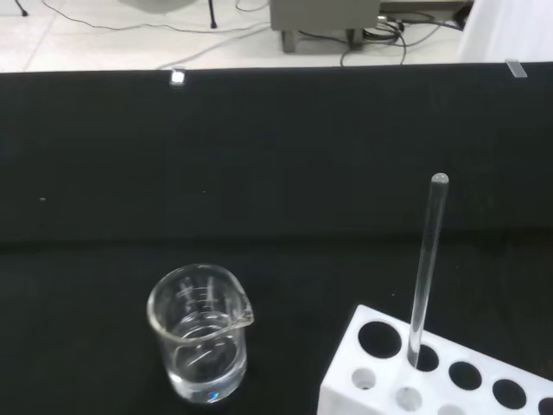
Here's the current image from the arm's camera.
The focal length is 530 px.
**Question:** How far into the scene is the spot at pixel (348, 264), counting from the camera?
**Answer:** 0.53 metres

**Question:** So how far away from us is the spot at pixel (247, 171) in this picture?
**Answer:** 0.63 metres

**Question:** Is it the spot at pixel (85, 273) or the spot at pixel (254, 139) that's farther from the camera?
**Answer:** the spot at pixel (254, 139)

